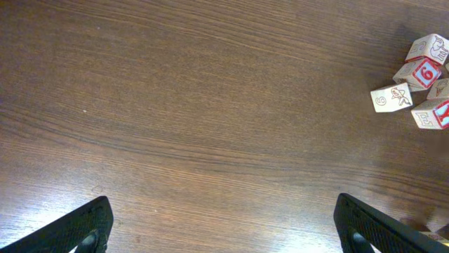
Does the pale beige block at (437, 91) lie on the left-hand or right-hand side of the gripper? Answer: Right
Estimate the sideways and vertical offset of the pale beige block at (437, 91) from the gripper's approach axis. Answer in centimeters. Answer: 29.4 cm right, then 2.1 cm down
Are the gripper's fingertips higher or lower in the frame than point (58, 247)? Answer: Higher
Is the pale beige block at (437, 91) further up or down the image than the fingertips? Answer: Up
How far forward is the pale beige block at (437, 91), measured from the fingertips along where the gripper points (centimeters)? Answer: 23.2 cm
